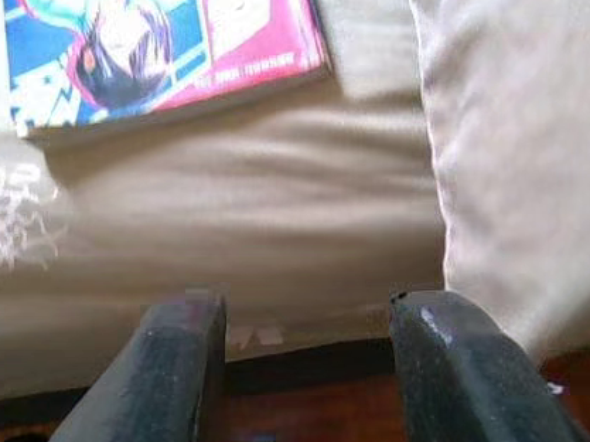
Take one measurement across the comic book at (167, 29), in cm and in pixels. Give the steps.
Physical size ≈ 16.4 cm
Edge pixels: (7, 42), (316, 17)
Size in the image = √((316 - 7)² + (42 - 17)²) = 310 px
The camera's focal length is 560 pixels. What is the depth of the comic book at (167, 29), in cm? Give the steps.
Distance from the camera = focal length · physical size / size in the image = 560 · 16.4 / 310 = 29.6 cm
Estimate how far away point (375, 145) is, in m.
0.283
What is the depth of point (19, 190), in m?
0.292
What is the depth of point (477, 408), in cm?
6.4
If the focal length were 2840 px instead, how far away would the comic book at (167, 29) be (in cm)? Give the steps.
Distance from the camera = focal length · physical size / size in the image = 2840 · 16.4 / 310 = 150.2 cm
